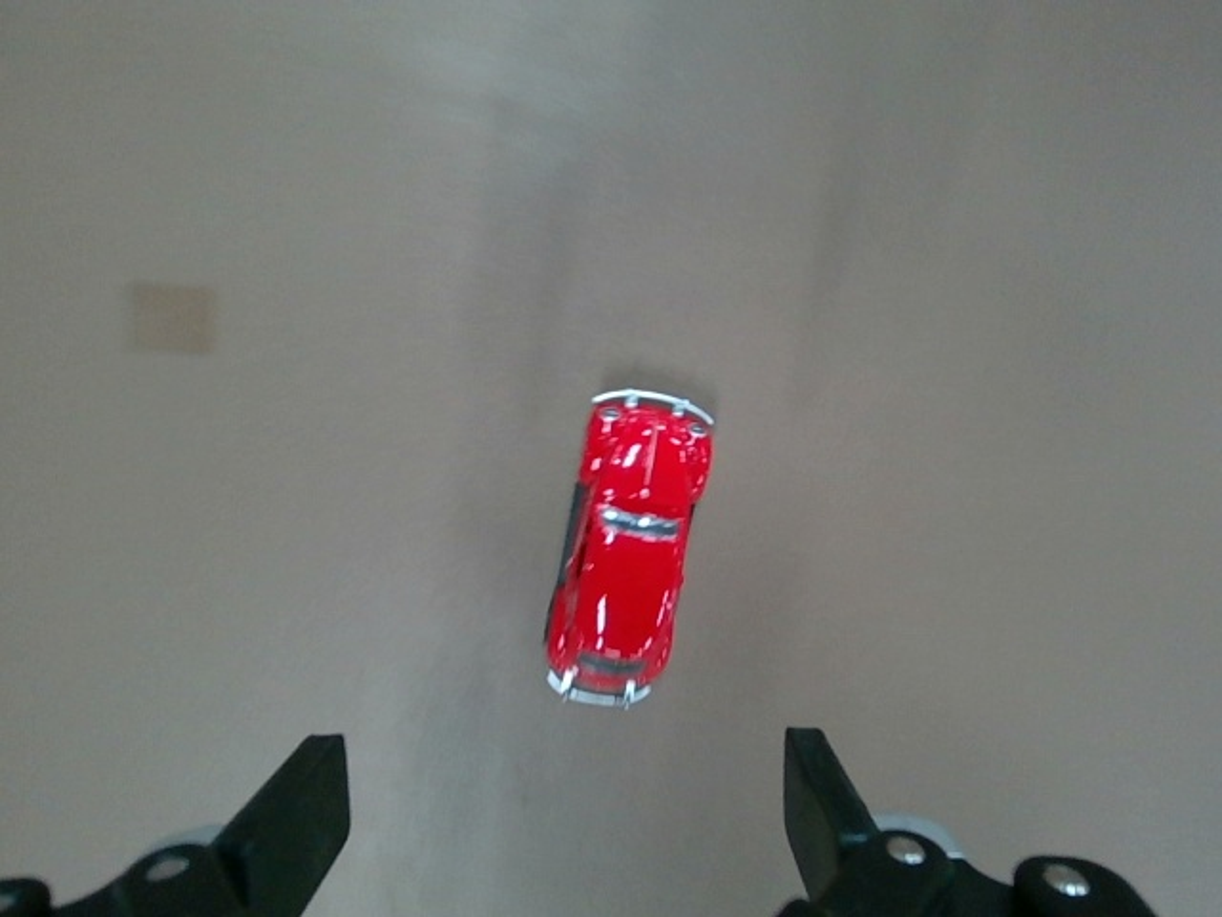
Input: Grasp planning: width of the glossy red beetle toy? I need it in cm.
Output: To fit around the glossy red beetle toy, the fingers should spread 4.2 cm.
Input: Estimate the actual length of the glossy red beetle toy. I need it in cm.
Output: Measured end to end, the glossy red beetle toy is approximately 11.8 cm.
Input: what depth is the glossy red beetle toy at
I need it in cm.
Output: The camera sees the glossy red beetle toy at a depth of 24.7 cm.
